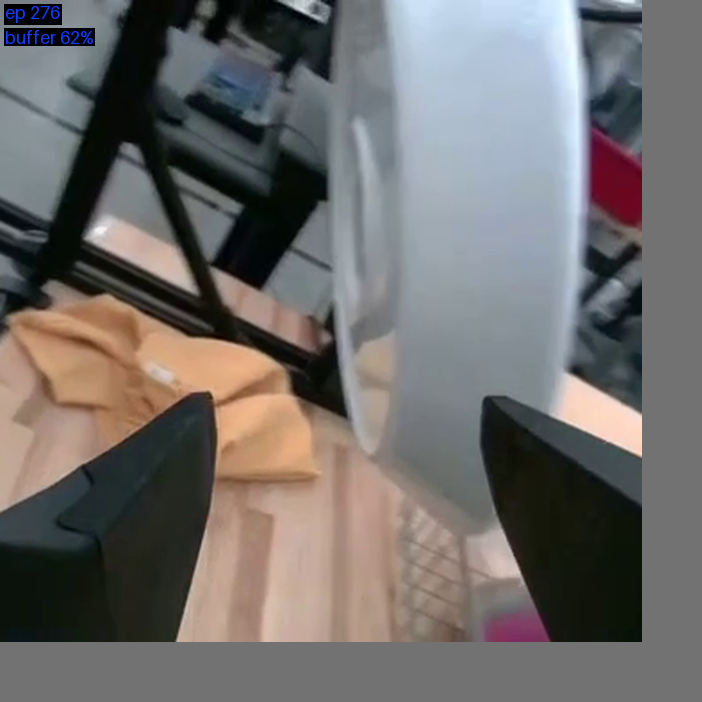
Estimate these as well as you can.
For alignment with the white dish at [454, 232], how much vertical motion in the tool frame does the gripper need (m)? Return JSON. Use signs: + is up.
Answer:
{"up_m": 0.029}
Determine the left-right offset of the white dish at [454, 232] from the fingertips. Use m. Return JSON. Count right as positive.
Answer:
{"right_m": 0.023}
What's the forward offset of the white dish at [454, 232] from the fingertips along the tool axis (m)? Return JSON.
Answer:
{"value_m": 0.033}
